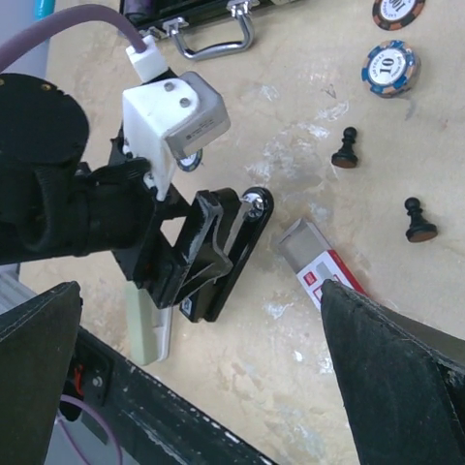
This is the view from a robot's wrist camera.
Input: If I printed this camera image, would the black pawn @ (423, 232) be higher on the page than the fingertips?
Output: Yes.
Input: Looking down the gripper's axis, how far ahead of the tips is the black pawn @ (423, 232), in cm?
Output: Along the gripper's pointing direction, the black pawn @ (423, 232) lies ahead of the fingertips by 12.6 centimeters.
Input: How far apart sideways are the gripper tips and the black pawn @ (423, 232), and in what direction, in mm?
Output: The left-right offset of the black pawn @ (423, 232) with respect to the end effector is 161 millimeters right.
